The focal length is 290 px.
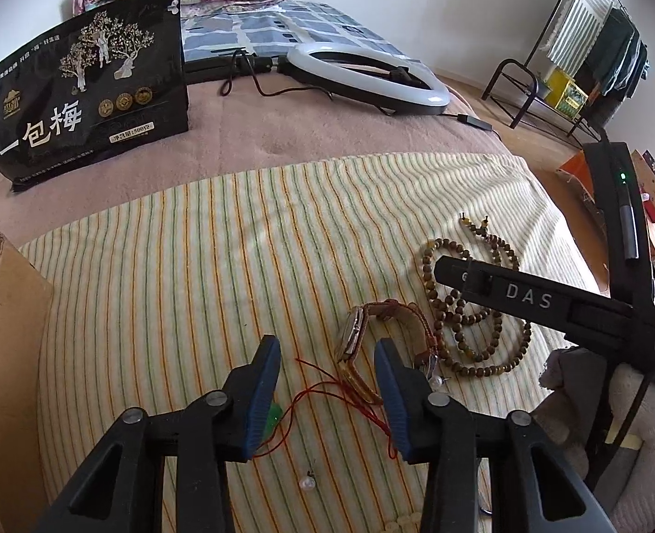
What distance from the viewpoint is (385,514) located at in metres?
0.11

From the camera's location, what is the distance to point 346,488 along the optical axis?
12.0 cm

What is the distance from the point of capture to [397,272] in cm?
19.4

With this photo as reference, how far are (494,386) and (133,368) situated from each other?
23.2 cm

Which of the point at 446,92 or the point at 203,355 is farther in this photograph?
the point at 446,92

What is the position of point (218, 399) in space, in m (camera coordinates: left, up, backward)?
(0.031, -0.038, -0.071)

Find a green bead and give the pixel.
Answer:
(273, 418)

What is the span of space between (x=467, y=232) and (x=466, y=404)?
0.14 metres

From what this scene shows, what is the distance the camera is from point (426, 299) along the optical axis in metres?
0.19

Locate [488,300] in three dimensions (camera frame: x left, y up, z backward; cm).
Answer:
(-8.4, -1.7, -13.3)

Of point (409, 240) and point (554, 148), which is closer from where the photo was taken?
point (409, 240)

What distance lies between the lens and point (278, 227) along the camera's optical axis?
0.19 meters

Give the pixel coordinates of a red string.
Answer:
(338,392)

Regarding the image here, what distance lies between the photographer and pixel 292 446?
0.13m

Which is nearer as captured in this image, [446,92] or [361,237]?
[361,237]

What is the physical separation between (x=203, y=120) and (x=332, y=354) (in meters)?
0.26

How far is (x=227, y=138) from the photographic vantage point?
0.791 ft

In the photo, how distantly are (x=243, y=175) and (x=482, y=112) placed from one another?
1673 mm

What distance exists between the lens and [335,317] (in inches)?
6.68
